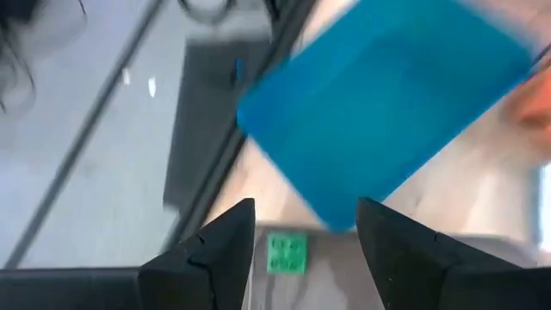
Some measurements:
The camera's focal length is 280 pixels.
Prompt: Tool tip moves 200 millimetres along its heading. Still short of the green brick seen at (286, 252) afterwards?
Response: No.

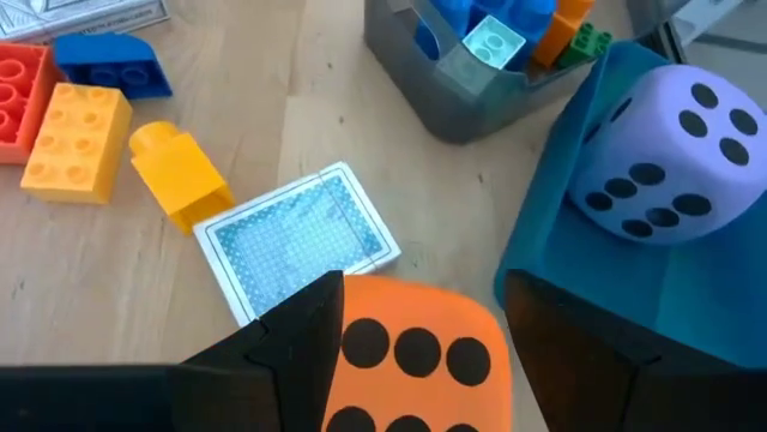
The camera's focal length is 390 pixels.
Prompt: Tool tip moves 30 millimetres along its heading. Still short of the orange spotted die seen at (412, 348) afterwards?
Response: No.

